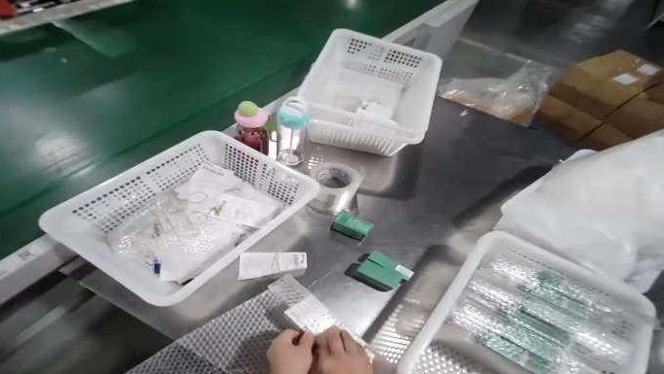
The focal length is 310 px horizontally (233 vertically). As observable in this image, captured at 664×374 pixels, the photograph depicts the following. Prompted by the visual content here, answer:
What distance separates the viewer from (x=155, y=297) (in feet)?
1.38

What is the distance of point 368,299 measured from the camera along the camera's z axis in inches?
22.11

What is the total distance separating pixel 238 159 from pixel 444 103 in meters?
0.72

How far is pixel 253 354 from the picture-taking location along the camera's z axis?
1.488 ft

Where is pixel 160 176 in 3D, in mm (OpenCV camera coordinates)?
(-357, -27, 635)

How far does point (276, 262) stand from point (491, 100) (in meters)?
1.51

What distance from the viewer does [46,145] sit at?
2.267 ft

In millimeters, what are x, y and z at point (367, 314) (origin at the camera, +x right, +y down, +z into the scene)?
(68, 319, 539)

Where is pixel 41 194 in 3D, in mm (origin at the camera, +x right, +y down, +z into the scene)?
(-609, 22, 612)

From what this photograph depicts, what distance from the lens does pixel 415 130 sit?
780 millimetres

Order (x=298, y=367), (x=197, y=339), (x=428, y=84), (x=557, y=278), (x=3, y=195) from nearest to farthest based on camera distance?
(x=298, y=367)
(x=197, y=339)
(x=557, y=278)
(x=3, y=195)
(x=428, y=84)

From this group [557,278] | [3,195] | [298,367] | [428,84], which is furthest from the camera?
[428,84]

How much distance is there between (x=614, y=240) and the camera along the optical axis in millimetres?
600

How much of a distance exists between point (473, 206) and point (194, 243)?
681 mm

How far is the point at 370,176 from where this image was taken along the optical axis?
953 millimetres

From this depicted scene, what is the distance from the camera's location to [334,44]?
0.92 m

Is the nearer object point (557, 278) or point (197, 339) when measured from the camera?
point (197, 339)

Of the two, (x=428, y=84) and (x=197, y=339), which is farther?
(x=428, y=84)

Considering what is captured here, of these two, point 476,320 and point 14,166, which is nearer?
point 476,320

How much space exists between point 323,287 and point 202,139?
482 millimetres

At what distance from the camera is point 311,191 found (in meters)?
0.61

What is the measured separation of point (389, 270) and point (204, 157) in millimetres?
513

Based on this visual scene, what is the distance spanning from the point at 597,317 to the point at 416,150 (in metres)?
0.66
